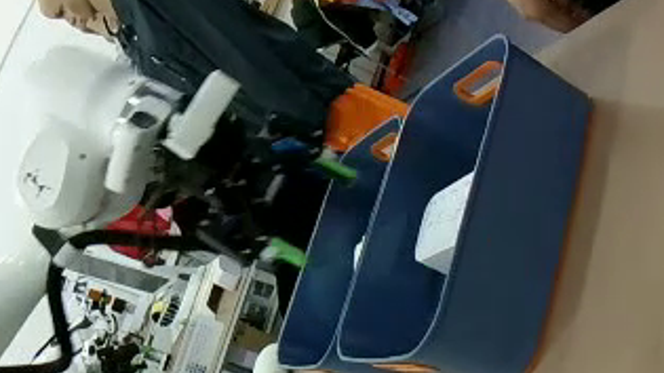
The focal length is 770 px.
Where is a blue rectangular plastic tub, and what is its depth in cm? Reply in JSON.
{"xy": [471, 321], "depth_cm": 53.3}
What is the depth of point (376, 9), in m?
4.074
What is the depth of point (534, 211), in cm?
56.4
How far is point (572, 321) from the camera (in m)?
0.537
